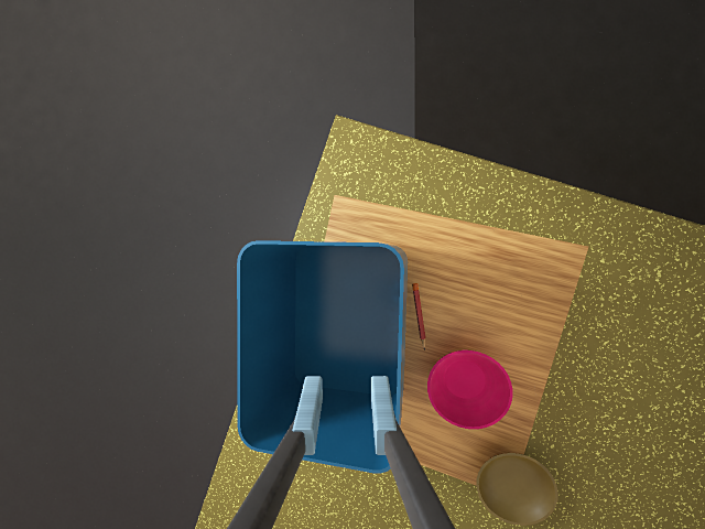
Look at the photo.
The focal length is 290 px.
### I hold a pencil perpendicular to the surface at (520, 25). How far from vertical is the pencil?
90 deg

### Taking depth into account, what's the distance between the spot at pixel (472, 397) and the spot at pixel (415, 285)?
15 cm

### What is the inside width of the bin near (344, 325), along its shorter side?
15 cm

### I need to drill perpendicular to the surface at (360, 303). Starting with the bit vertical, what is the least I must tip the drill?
0 deg

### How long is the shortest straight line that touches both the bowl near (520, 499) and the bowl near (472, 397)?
4 cm

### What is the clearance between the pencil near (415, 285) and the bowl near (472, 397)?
2 cm

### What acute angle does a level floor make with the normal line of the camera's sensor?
77 deg

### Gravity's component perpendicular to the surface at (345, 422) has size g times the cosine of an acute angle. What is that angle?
90 deg

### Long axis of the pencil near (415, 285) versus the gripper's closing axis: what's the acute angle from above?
82 deg

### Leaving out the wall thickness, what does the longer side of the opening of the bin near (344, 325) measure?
20 cm

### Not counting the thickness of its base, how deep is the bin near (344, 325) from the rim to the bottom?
13 cm

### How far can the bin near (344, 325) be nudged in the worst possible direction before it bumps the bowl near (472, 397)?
3 cm

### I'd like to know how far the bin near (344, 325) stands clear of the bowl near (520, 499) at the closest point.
12 cm

